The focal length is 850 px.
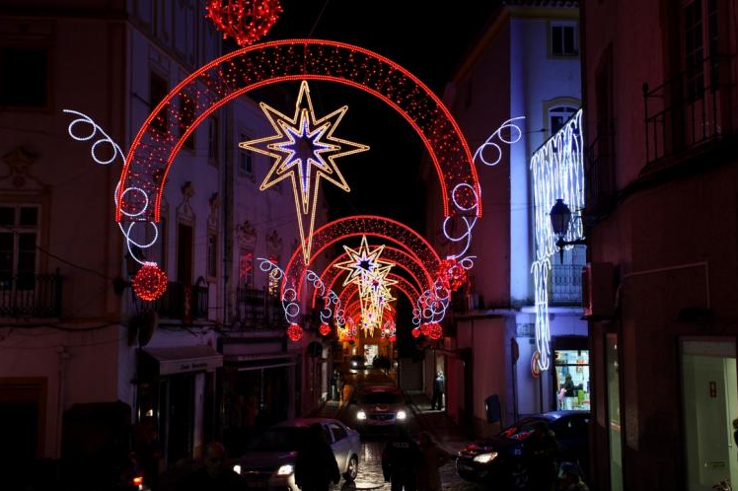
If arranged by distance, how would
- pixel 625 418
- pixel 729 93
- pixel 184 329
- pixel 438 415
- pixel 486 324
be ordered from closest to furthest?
pixel 729 93 < pixel 625 418 < pixel 184 329 < pixel 486 324 < pixel 438 415

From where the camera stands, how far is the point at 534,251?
26.2 metres

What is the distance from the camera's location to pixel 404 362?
6703 centimetres

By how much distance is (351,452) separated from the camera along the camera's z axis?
65.1ft

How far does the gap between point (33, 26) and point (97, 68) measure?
5.92 ft

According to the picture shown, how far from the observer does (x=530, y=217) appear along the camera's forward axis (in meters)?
26.3

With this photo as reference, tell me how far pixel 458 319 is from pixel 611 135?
2419 cm

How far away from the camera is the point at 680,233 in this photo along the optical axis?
10607 millimetres

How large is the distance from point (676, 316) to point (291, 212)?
29344mm

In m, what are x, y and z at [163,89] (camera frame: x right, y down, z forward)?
(-5.71, -4.34, 23.63)

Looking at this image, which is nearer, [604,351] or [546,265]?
[604,351]

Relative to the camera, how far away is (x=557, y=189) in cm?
2196

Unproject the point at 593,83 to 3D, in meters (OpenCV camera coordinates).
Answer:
(4.14, -2.99, 15.64)

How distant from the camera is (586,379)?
25588mm

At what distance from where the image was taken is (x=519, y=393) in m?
25.9

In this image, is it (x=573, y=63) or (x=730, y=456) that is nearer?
(x=730, y=456)

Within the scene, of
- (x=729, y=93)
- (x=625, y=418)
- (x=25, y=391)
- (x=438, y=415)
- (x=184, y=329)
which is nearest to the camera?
(x=729, y=93)

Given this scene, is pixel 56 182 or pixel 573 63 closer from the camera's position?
pixel 56 182

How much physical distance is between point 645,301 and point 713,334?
210cm

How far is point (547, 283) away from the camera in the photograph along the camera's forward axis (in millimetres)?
25005

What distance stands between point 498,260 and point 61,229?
13.8m

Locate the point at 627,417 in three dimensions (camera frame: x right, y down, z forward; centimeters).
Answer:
(398, 264, 1302)

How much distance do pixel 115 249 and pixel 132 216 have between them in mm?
3874
